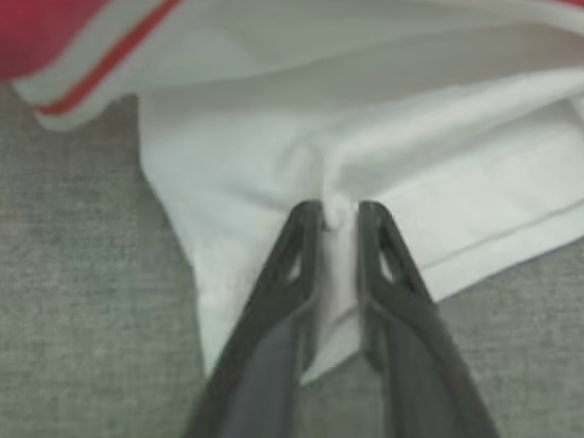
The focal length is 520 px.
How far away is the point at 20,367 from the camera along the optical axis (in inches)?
3.50

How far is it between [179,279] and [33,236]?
0.027 meters

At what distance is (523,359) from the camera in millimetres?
100

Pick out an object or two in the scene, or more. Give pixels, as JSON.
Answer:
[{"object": "white cloth", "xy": [451, 145]}]

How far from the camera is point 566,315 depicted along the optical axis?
10.4 cm

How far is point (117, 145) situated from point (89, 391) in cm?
4.5

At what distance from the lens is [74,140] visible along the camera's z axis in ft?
0.333

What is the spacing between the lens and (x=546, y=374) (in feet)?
0.329

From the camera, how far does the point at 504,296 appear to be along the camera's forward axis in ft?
0.340

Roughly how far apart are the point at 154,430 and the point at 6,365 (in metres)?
0.027

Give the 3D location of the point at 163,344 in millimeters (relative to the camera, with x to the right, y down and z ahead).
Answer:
(-22, 22, 93)

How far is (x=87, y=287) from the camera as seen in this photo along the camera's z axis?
94mm

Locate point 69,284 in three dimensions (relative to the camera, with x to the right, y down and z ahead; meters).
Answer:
(-0.039, 0.011, 0.094)

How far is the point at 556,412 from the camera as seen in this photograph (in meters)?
0.099
